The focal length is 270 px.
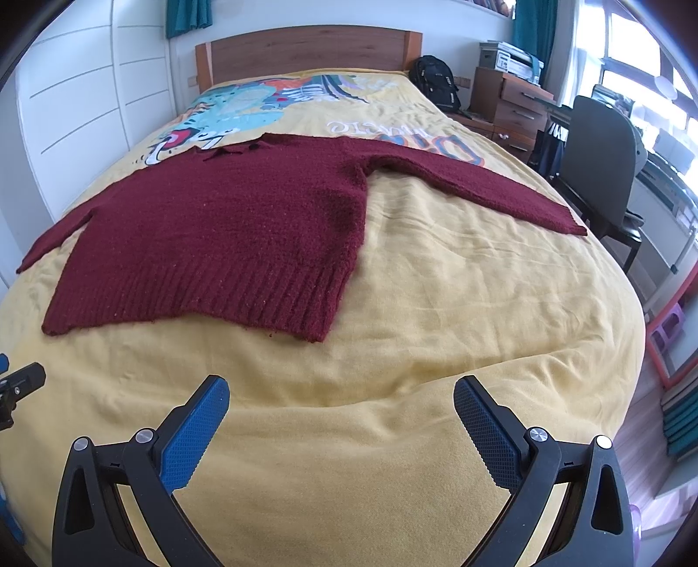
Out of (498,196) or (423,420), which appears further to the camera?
(498,196)

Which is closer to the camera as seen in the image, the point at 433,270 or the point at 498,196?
the point at 433,270

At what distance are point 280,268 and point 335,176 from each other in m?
0.192

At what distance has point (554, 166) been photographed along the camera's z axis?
1216 mm

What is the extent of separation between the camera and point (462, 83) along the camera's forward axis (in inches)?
56.81

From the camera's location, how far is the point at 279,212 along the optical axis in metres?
0.309

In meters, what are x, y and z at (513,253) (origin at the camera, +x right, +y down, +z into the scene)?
(0.214, -0.056, 0.292)

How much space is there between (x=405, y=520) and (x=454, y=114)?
1.950 meters

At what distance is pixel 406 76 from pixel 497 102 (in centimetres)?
63.3

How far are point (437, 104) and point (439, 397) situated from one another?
1826 millimetres

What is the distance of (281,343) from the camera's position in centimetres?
21.3

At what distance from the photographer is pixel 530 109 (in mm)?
1158

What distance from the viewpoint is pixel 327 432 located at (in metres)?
0.157

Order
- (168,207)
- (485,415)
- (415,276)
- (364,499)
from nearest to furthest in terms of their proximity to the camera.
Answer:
(485,415) → (364,499) → (415,276) → (168,207)

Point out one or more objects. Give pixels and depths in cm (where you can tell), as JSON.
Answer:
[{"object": "dark office chair", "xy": [602, 166]}, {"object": "dark red knitted sweater", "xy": [227, 236], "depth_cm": 28.1}, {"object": "wooden headboard", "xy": [306, 48]}, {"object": "black backpack", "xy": [436, 83], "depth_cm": 127.7}]

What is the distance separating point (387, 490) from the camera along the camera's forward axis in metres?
0.126

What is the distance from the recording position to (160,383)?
188 millimetres

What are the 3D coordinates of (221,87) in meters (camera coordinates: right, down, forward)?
(-0.806, -1.377, 1.215)
